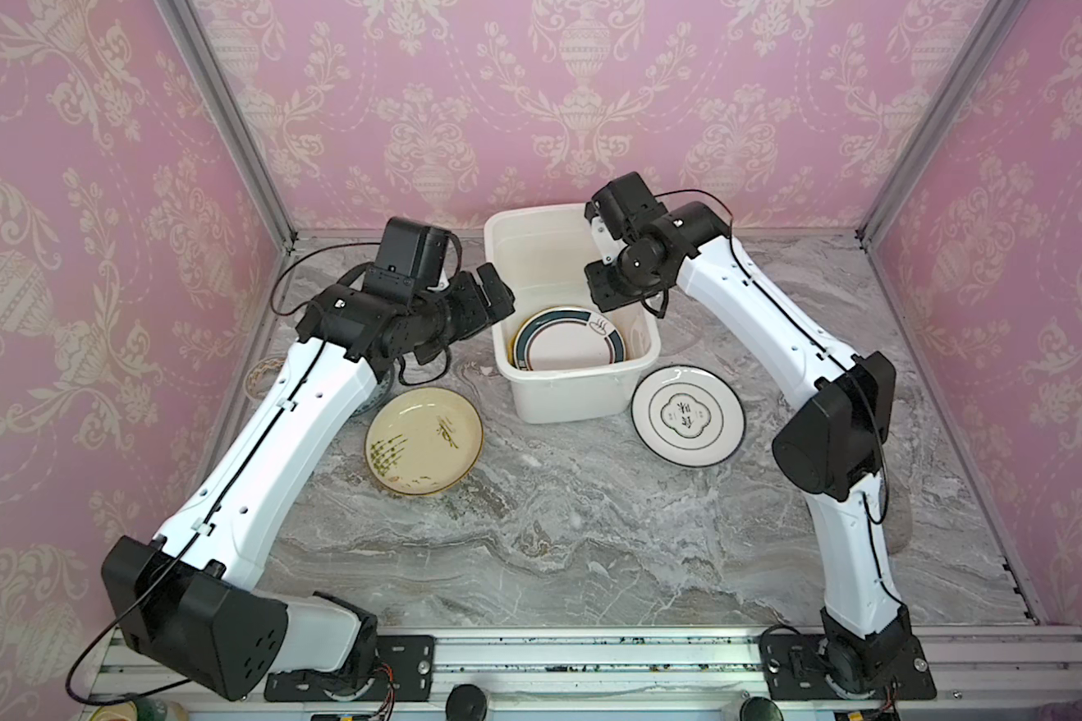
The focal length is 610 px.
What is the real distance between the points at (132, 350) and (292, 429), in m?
0.524
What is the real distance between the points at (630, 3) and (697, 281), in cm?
51.6
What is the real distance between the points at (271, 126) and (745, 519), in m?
1.012
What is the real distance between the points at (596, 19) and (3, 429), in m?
0.899
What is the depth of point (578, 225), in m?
1.018
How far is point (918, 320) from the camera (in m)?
1.133
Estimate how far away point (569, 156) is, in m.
1.127
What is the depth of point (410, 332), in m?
0.549
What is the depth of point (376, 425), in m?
0.944
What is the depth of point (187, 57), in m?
0.935
